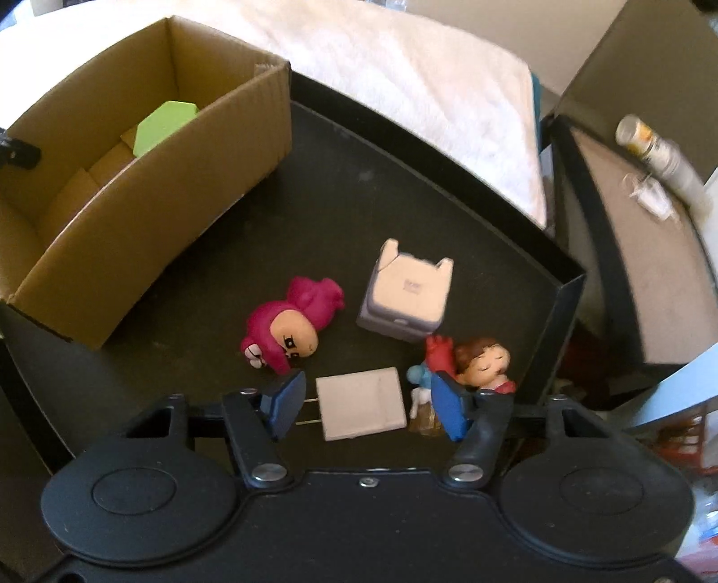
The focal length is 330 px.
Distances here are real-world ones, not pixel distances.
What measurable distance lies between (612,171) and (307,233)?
0.44 meters

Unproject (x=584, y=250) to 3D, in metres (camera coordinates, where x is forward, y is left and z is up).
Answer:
(0.286, -0.218, 0.047)

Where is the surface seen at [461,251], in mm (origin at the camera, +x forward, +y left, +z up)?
(228, -65, 32)

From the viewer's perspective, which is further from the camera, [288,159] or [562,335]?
[288,159]

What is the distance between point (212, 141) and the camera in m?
0.14

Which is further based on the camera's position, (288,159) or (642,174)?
(642,174)

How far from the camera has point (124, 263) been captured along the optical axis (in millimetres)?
133

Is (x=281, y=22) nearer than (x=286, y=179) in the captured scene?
No

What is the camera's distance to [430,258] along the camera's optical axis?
0.22 meters

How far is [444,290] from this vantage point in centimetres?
17.2

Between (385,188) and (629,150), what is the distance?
18.72 inches

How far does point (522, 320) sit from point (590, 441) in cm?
17.3

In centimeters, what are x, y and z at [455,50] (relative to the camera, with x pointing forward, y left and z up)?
(32.9, -11.1, 31.2)

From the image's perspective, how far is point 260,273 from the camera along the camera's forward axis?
19.9cm

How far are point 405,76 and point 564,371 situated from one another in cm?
45.6

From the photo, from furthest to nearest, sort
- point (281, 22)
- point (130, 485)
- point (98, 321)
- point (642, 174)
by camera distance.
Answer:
point (642, 174) → point (281, 22) → point (98, 321) → point (130, 485)

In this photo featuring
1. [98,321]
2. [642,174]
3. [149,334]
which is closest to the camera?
[98,321]

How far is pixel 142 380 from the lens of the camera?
0.535 feet

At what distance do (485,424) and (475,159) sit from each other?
0.25 m

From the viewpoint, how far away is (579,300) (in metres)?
0.21

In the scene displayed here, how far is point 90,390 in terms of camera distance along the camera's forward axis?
151 millimetres

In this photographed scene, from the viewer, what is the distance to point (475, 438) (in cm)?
6.8

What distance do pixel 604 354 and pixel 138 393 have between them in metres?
0.38
